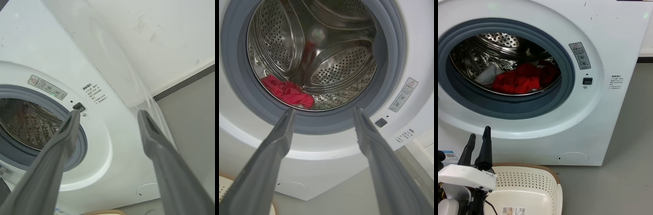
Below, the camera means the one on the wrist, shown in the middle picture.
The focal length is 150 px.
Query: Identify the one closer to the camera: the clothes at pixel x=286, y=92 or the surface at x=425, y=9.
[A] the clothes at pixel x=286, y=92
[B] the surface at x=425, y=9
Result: [B]
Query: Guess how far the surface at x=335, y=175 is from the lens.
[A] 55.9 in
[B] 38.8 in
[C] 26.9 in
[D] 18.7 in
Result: [D]
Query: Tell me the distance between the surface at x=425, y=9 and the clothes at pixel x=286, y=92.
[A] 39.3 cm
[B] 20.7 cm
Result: [A]
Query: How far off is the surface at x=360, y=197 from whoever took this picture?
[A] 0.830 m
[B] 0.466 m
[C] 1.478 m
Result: [A]
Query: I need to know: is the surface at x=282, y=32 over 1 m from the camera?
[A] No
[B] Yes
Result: [A]
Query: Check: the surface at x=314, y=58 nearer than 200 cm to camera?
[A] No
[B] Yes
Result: [B]
